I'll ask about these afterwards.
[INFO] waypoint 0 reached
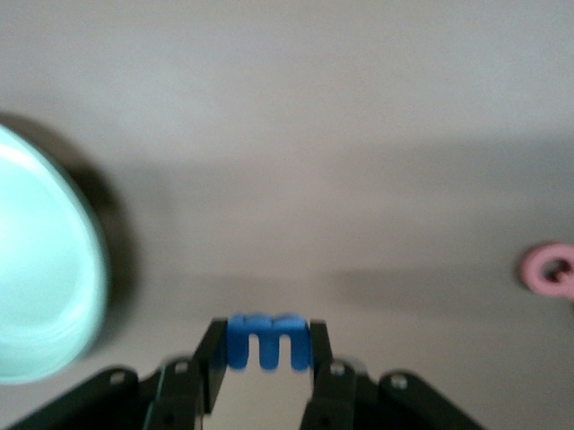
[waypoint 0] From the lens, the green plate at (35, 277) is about 26cm away.
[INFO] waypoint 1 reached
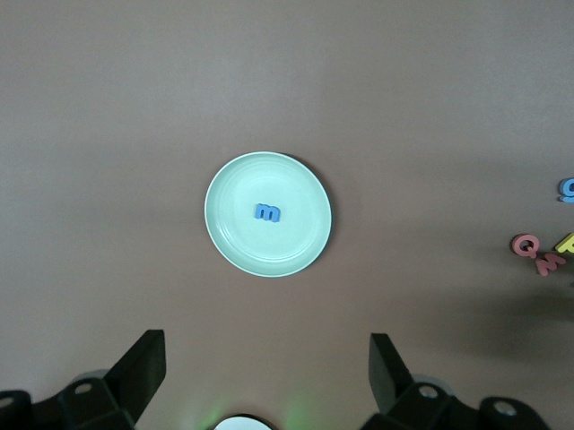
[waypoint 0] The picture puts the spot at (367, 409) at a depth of 11cm.
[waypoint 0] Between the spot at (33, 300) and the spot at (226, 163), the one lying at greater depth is the spot at (33, 300).
